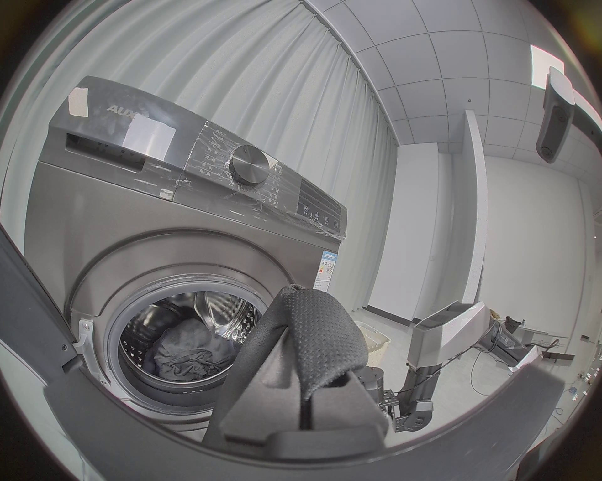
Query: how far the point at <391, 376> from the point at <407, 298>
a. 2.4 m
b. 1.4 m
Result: b. 1.4 m
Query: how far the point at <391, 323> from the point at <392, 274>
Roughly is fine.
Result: 0.7 m.
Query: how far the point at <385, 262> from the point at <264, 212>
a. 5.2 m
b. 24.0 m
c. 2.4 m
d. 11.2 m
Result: c. 2.4 m
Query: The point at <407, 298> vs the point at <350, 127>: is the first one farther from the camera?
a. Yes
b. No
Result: a. Yes
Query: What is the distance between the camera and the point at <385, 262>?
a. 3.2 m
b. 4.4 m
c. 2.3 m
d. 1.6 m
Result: c. 2.3 m
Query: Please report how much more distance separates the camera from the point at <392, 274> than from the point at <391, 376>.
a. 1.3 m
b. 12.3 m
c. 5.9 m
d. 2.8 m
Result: a. 1.3 m
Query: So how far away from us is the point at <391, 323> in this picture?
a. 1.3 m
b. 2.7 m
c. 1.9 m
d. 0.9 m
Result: c. 1.9 m
